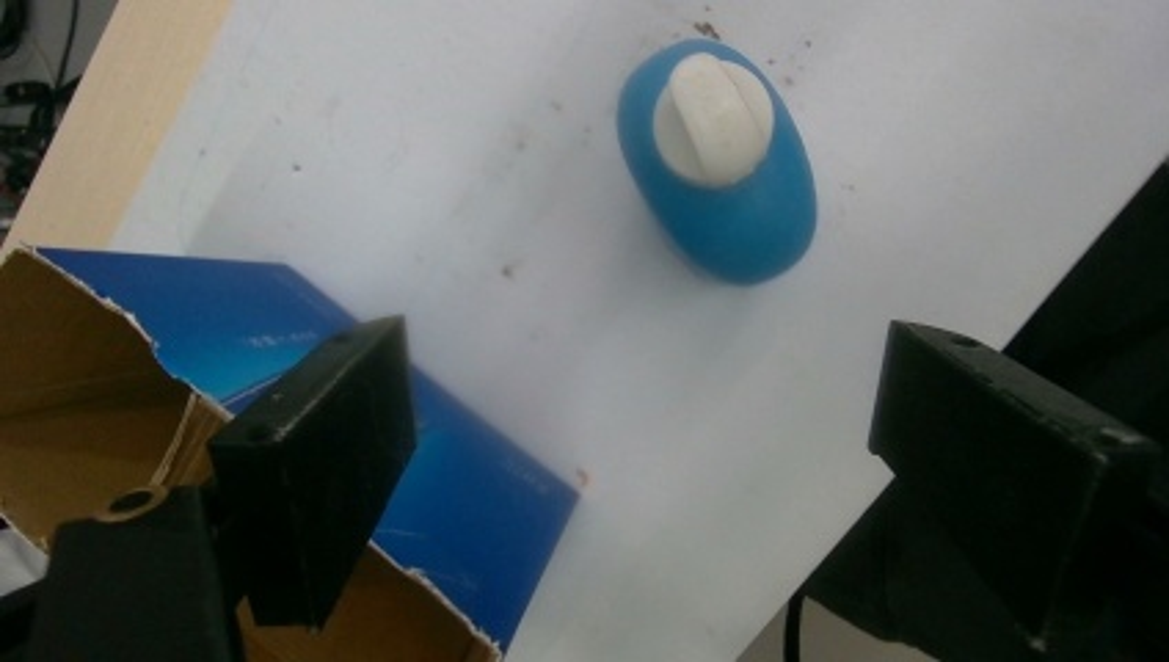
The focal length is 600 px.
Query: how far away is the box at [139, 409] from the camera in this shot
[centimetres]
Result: Around 33.7 cm
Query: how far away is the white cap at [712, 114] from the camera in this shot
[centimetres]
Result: Around 15.4 cm
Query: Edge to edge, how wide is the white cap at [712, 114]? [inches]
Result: Around 1.2 in
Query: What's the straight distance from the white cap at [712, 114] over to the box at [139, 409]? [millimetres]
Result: Around 354 mm
